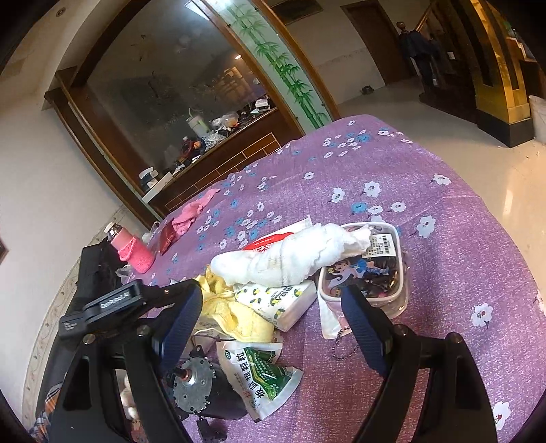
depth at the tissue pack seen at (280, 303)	18 cm
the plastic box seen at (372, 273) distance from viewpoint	14 cm
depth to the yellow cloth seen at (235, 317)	18 cm
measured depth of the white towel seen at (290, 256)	17 cm
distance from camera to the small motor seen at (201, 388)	12 cm
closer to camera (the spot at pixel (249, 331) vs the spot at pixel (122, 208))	the spot at pixel (249, 331)
